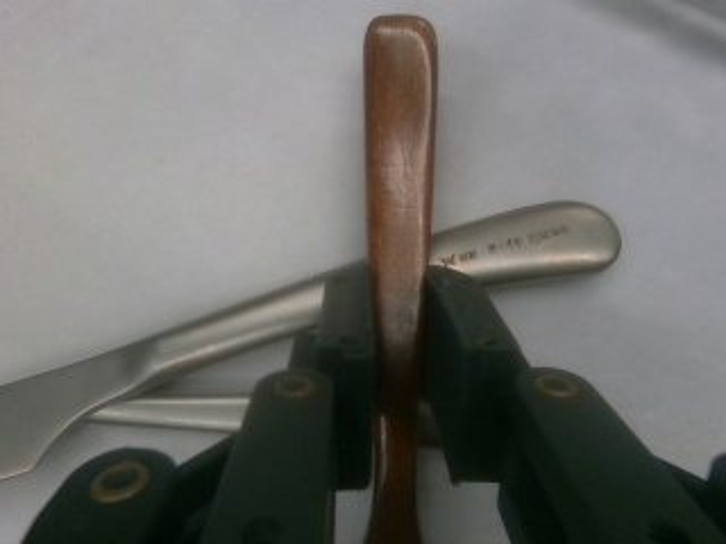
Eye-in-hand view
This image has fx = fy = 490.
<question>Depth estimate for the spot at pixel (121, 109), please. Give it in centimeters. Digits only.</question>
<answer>13</answer>
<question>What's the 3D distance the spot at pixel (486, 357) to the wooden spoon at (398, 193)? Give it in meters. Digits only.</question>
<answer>0.04</answer>
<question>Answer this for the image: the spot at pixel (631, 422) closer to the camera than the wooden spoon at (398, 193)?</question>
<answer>No.</answer>
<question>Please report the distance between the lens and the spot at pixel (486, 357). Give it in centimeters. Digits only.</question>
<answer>7</answer>
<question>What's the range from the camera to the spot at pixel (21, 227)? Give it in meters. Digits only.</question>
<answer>0.13</answer>
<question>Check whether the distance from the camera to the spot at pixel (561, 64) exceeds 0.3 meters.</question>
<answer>No.</answer>
